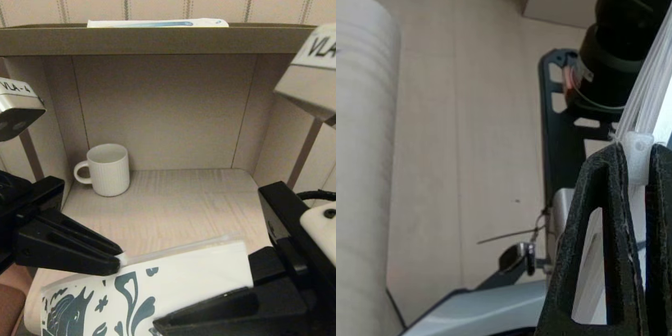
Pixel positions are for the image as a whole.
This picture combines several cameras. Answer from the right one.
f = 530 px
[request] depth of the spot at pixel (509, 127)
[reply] 1.41 metres
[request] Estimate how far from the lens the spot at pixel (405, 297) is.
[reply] 1.08 metres
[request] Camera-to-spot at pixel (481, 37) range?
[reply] 1.59 metres
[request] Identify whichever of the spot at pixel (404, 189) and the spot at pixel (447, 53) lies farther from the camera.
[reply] The spot at pixel (447, 53)
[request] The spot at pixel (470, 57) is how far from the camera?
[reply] 1.52 metres
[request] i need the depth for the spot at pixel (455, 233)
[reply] 1.19 metres
